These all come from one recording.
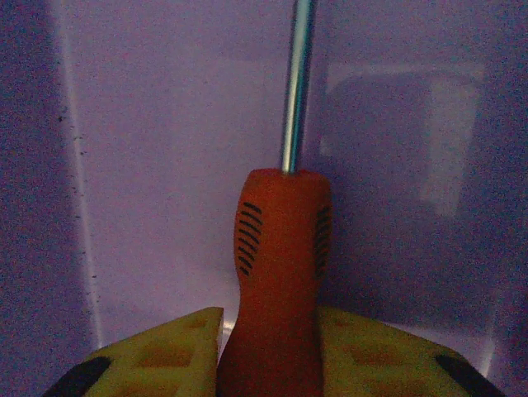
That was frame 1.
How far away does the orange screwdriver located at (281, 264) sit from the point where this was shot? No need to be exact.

7cm.

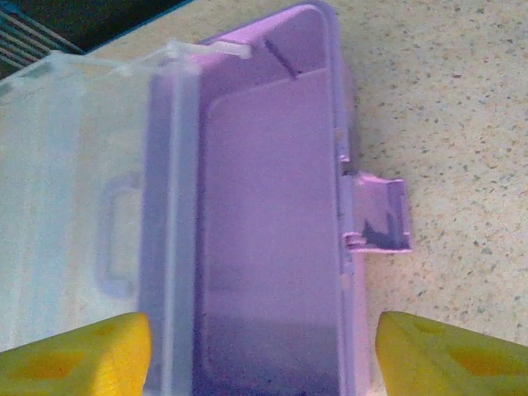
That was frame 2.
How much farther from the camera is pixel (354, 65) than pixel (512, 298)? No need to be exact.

7cm.

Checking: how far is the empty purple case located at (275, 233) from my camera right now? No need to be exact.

28cm.

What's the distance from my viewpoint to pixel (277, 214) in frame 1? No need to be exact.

7cm.

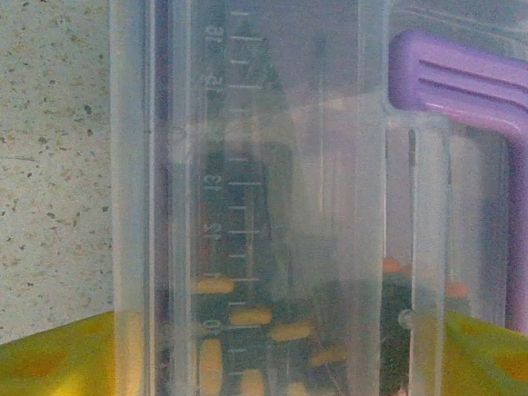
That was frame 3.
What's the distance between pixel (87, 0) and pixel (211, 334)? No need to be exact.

18cm.

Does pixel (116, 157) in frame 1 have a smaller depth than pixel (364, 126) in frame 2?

Yes.

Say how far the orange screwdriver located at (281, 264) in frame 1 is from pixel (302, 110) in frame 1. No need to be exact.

4cm.

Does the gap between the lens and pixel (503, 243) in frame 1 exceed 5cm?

Yes.

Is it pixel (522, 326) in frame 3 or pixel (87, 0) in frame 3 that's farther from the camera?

Pixel (87, 0) in frame 3.

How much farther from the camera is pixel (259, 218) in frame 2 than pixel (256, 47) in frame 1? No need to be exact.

20cm.

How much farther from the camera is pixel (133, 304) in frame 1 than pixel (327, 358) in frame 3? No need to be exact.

3cm.

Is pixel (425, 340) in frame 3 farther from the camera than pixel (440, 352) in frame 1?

Yes.

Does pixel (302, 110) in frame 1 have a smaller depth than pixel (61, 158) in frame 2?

Yes.

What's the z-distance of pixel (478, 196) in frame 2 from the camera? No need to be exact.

22cm.

